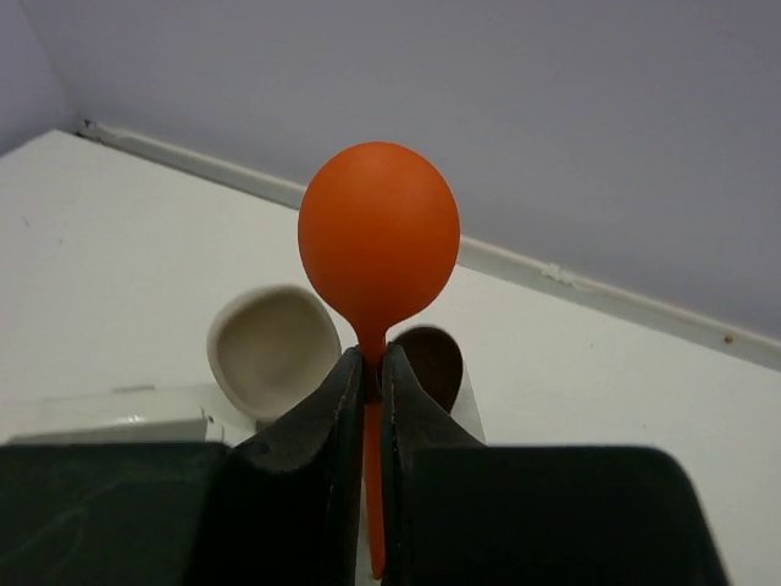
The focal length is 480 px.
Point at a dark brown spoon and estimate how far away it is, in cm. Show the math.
Position in the image: (428, 360)
Opposite edges: (414, 327), (458, 394)
Apparent span = sqrt((458 - 414)^2 + (394 - 327)^2) = 80 px
Actual span ≈ 2.6 cm
Distance from the camera = focal length * actual span / apparent span = 480 * 2.6 / 80 = 15.6 cm
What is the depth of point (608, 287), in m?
0.416
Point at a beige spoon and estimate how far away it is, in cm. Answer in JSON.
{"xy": [271, 348], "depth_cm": 17.2}
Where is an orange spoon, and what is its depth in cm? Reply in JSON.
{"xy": [378, 232], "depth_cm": 11.3}
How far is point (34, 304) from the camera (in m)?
0.391
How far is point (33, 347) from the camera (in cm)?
36.2
